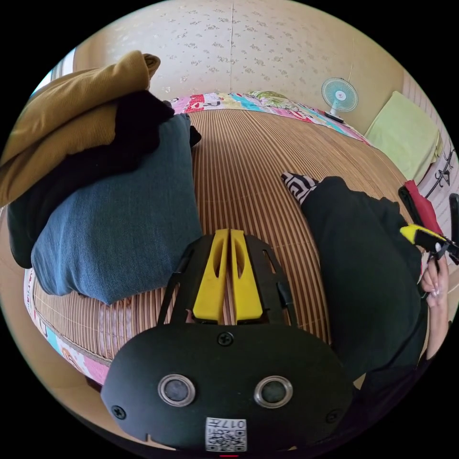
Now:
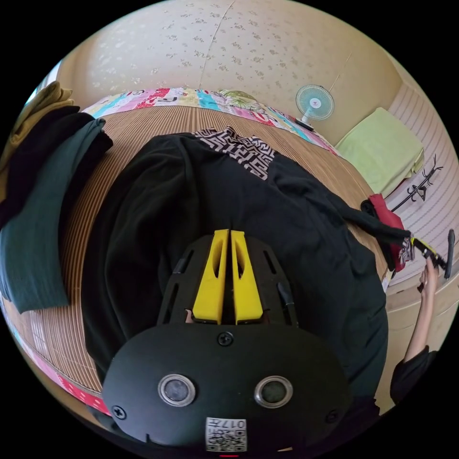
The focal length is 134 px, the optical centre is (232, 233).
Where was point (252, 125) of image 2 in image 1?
[296, 123]
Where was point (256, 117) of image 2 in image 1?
[295, 115]
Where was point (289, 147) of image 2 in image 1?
[334, 142]
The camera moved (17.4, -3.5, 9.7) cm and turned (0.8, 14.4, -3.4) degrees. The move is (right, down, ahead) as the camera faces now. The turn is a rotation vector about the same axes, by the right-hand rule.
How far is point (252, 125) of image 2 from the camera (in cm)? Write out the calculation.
In image 1: (296, 123)
Lens distortion: too large to triangulate
Depth ≈ 58.8 cm
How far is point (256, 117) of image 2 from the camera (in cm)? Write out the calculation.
In image 1: (295, 115)
Lens distortion: too large to triangulate
Depth ≈ 73.7 cm
